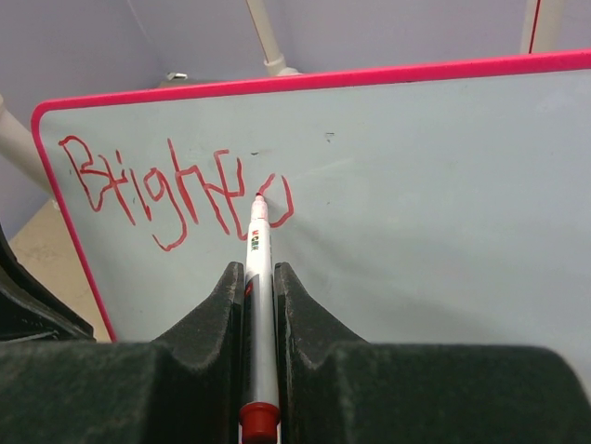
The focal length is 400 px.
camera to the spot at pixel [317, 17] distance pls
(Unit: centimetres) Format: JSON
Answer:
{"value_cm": 59.7}
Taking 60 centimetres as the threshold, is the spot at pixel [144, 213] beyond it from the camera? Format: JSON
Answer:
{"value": false}
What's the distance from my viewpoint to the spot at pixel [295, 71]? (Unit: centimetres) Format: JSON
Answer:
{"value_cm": 65.3}
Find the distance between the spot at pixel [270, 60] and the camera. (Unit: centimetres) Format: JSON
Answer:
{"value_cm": 63.5}
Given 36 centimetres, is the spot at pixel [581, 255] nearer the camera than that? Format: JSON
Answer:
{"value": true}
